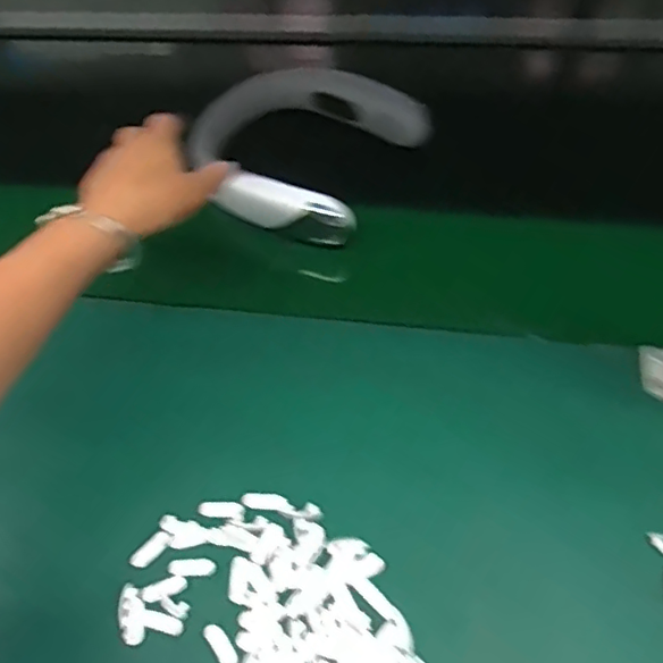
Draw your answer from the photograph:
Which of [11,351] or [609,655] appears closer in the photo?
[11,351]

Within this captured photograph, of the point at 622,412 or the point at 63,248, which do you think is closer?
the point at 63,248

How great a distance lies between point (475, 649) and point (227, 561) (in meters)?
0.191

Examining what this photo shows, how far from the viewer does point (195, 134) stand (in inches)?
25.17

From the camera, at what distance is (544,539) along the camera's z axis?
479 mm

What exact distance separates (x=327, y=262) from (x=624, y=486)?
1.083ft

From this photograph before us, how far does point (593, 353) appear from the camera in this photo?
0.508 m

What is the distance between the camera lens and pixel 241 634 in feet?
1.338

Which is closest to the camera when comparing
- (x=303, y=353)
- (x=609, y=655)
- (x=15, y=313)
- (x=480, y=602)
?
(x=15, y=313)

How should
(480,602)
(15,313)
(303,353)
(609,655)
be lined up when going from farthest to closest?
(303,353)
(480,602)
(609,655)
(15,313)

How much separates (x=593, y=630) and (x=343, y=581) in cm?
17.4

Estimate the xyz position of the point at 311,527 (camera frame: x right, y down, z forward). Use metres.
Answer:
(-0.014, 0.135, 0.440)

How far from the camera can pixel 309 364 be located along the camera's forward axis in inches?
21.67

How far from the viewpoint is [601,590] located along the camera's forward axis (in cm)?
44.3

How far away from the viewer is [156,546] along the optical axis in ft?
1.461

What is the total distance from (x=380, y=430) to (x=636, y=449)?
195mm

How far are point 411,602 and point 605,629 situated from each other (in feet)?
0.446

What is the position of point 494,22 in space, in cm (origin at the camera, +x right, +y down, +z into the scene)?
(20.9, -39.7, 81.2)

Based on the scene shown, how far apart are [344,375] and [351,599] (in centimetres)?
19.5

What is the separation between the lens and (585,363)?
0.509m

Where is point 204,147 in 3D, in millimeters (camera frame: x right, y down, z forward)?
(-130, -190, 652)

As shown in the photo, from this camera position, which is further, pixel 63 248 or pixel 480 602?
pixel 480 602

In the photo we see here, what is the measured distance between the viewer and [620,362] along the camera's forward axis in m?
0.499
